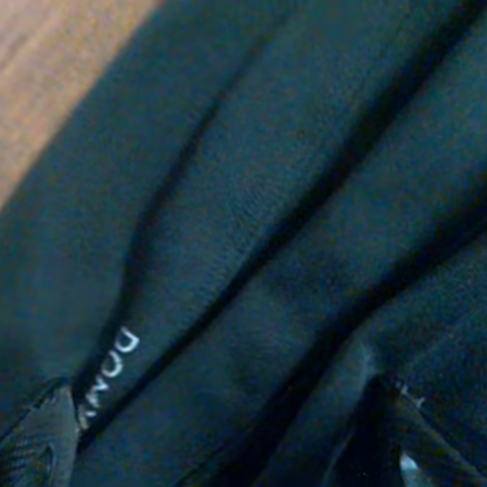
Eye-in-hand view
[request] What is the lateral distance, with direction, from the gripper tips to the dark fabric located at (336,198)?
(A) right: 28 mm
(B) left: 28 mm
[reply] A
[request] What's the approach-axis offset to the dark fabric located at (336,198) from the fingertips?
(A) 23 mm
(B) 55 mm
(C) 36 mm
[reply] C
